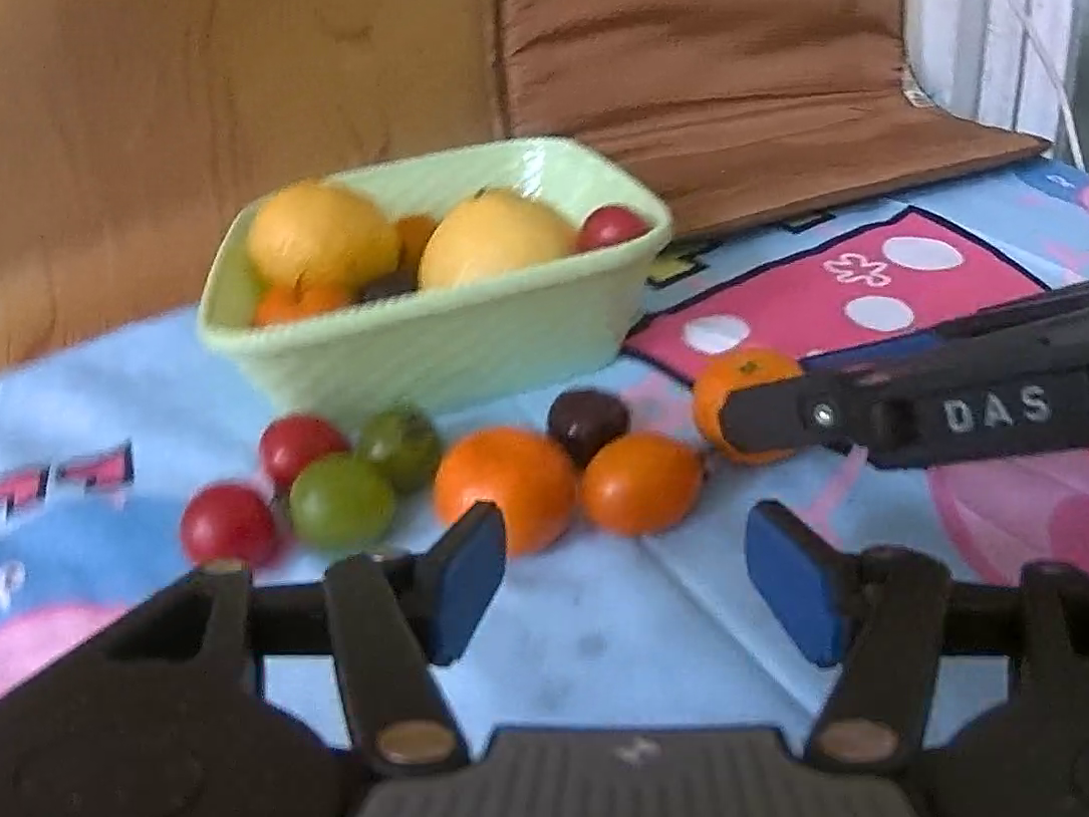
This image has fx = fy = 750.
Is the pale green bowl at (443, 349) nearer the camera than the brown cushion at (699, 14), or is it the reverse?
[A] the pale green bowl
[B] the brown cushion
A

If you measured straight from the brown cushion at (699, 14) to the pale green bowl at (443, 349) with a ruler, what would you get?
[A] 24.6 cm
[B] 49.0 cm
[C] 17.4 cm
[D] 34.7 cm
D

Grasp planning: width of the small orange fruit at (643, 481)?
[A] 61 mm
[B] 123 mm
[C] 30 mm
C

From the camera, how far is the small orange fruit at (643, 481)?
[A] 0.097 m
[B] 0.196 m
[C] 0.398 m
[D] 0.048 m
B

